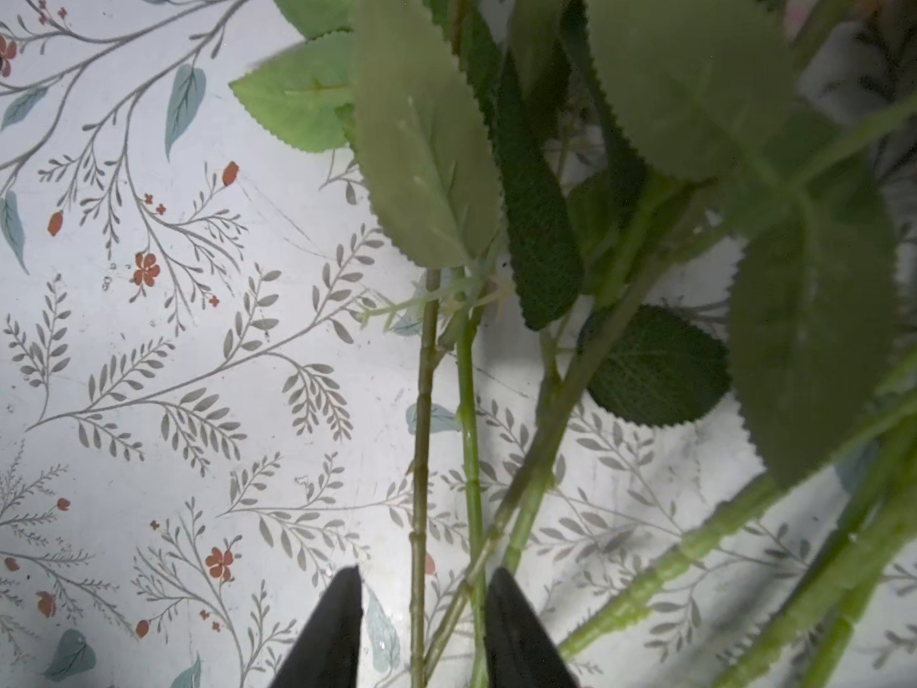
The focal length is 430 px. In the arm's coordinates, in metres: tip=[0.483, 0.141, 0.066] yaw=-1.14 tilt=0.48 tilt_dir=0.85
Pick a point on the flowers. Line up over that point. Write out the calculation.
Flowers: pixel (424, 142)
Spot straight below the gripper: (462, 505)
Error right in the image ≈ 0.000 m
Error up in the image ≈ 0.090 m
Image right, in the arm's axes = (cos(yaw), sin(yaw)) = (cos(-1.14), sin(-1.14)) = (0.418, -0.909)
Image up, in the arm's axes = (-sin(yaw), cos(yaw)) = (0.909, 0.418)
Move = error right × image right + error up × image up = 0.000 × (0.418, -0.909) + 0.090 × (0.909, 0.418) = (0.082, 0.038) m
New position = tip + move = (0.483, 0.141) + (0.082, 0.038) = (0.565, 0.179) m
Distance to move = √(0.082² + 0.038²) = 0.090 m
Lined up already (within 0.02 m)? 0.090 ≥ 0.02, so no
